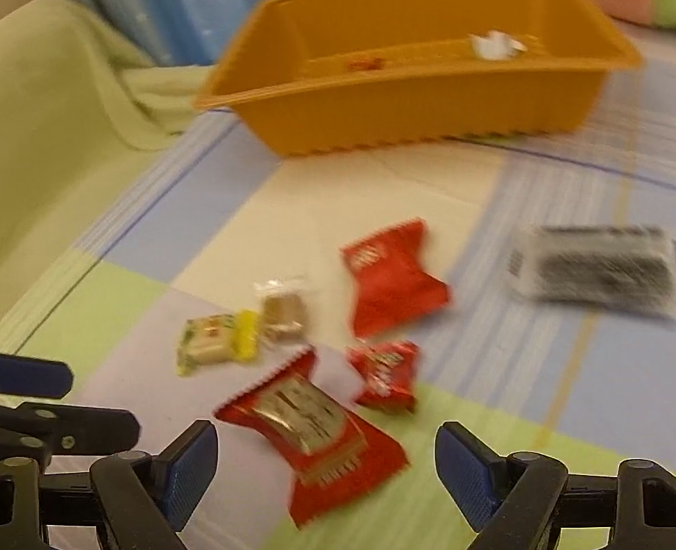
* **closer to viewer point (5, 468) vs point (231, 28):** point (5, 468)
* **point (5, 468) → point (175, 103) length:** 1106 millimeters
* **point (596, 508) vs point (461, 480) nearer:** point (596, 508)
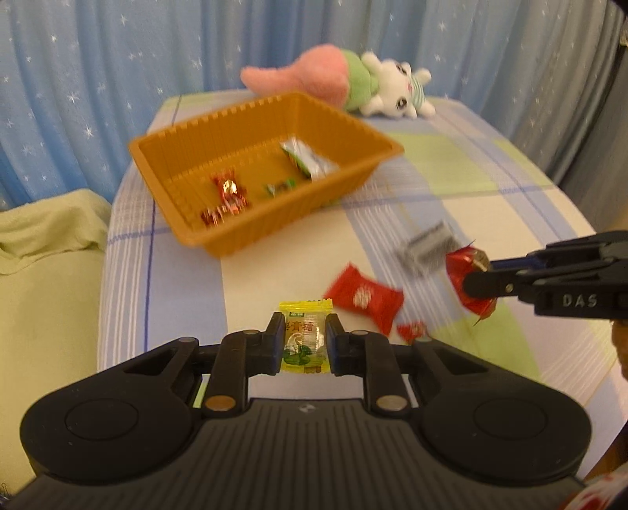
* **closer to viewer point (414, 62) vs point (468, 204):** point (468, 204)
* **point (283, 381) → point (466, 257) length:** 166 millimeters
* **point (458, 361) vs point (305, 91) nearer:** point (458, 361)
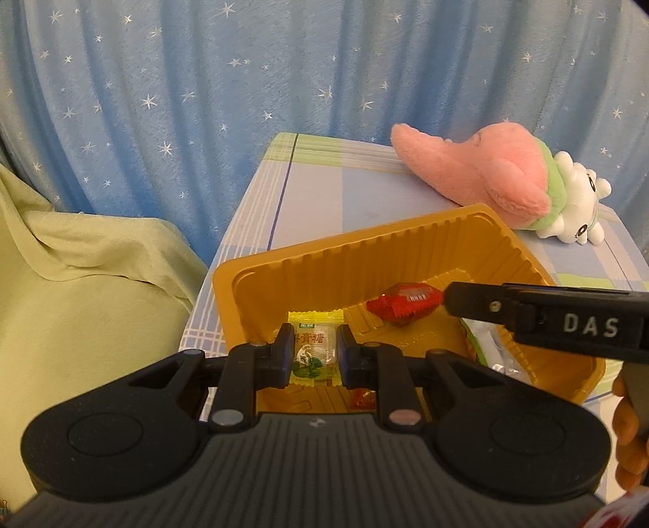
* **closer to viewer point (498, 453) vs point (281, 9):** point (498, 453)
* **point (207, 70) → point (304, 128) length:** 217 millimeters
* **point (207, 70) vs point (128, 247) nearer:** point (207, 70)
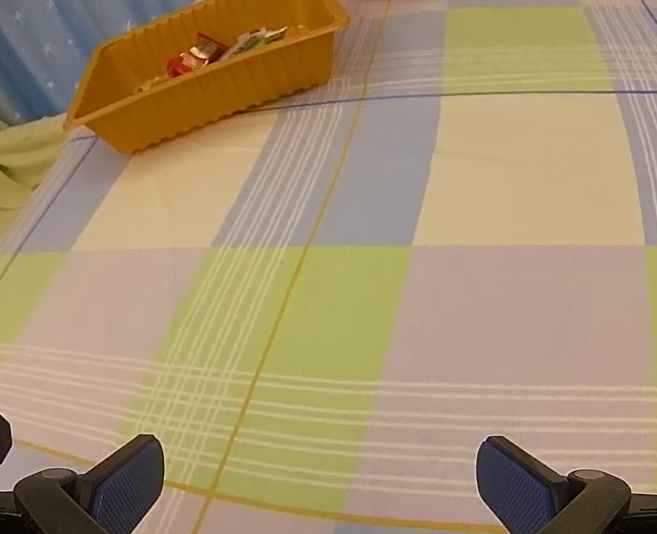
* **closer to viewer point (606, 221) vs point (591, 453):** point (591, 453)
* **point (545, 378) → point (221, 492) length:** 179 millimeters
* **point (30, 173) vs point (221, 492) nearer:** point (221, 492)
